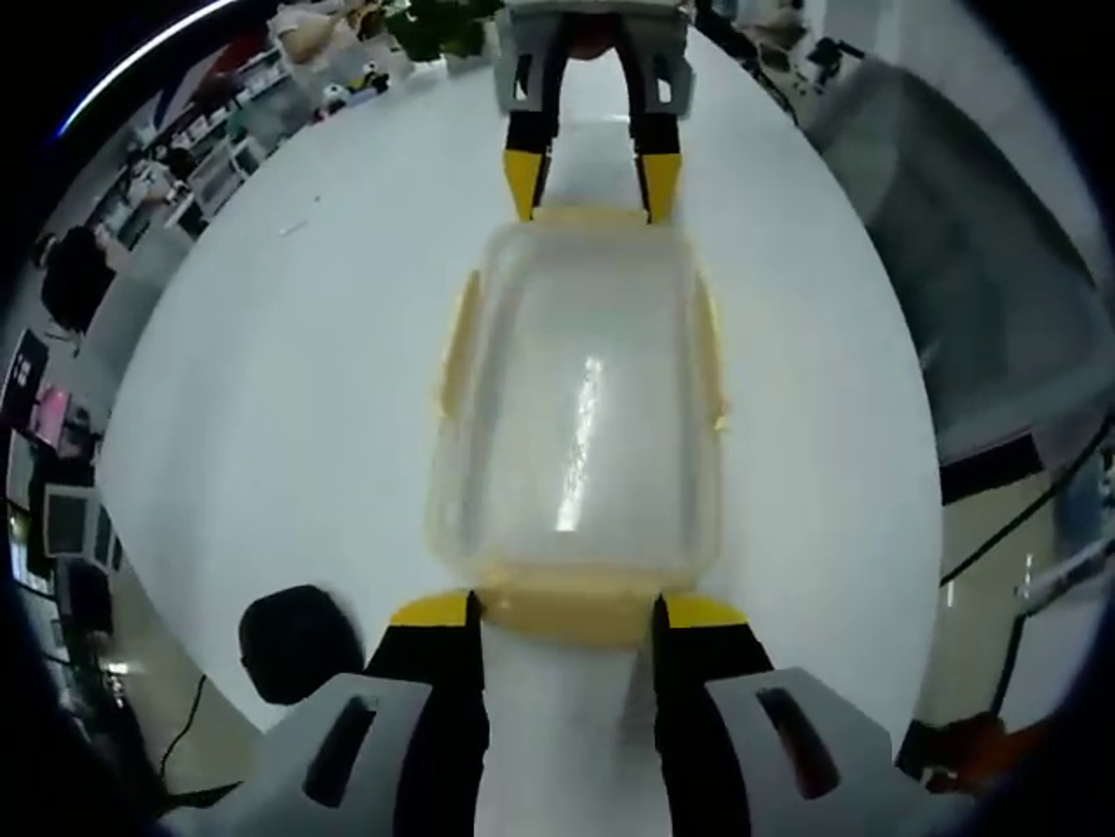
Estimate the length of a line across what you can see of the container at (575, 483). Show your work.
Real size ≈ 13.6 cm
Edge pixels: (441, 421), (716, 432)
Apparent size = √((716 - 441)² + (432 - 421)²) = 275 px
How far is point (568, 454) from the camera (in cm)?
17.0
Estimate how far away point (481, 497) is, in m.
0.167
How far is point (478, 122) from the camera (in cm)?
33.5
